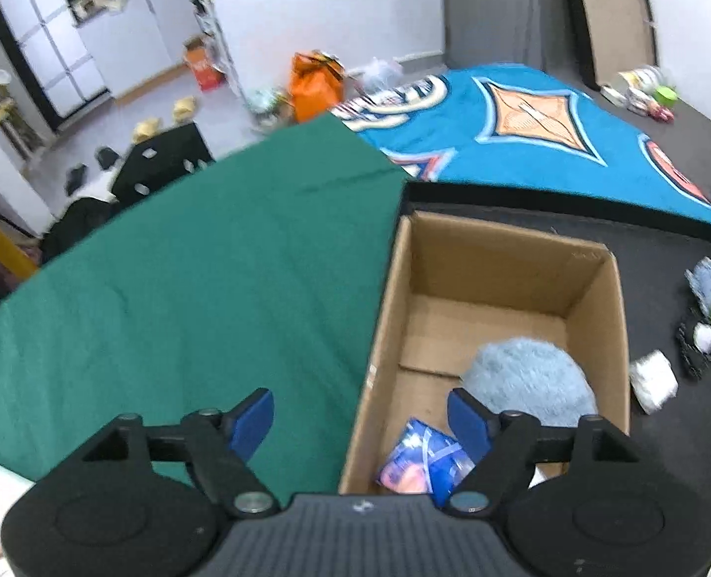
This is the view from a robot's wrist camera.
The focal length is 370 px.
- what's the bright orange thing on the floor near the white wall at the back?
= It looks like an orange plastic bag.
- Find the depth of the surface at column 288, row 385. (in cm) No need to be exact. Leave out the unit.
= 29
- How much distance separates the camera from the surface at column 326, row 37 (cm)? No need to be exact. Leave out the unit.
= 117
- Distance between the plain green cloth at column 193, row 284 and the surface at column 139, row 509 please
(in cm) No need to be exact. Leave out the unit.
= 35
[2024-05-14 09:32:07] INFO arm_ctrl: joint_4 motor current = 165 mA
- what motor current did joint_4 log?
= 165 mA
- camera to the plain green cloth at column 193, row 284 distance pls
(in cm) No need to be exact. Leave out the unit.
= 37
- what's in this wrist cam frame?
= A black two-finger gripper with blue pads is over an open cardboard box holding a fuzzy grey-blue item and a shiny blue packet, with green and bright blue patterned cloths around it and a cluttered room behind.
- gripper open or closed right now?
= Open
